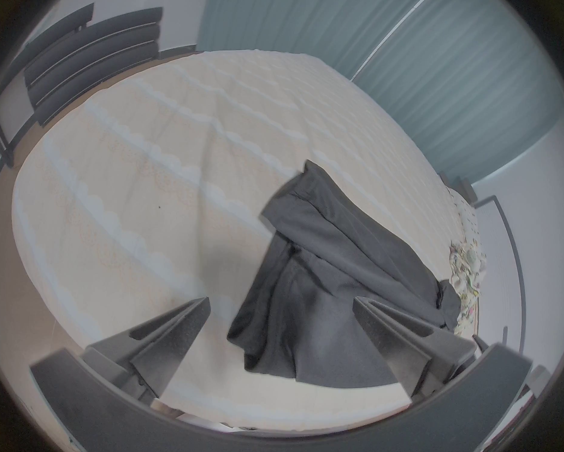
estimated depth of the spot at pixel x=237, y=307	108 mm.
the spot at pixel x=369, y=286 or the spot at pixel x=315, y=133 farther away	The spot at pixel x=315, y=133.
the spot at pixel x=249, y=140 camera depth	175 mm.
the spot at pixel x=280, y=278 camera depth	125 mm.
camera-nearest of the spot at pixel x=247, y=120 and the spot at pixel x=316, y=229	The spot at pixel x=316, y=229.
measured distance the spot at pixel x=280, y=278 to the spot at pixel x=247, y=120	204 mm.
